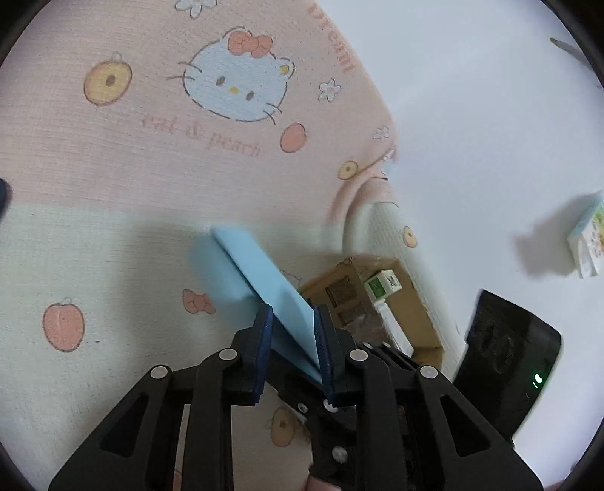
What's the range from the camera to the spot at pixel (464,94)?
454 millimeters
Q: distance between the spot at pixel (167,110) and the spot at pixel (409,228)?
576 millimeters
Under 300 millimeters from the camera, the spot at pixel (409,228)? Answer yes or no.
no
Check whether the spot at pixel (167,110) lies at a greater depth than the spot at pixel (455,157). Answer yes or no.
no
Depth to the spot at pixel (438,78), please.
479 millimeters
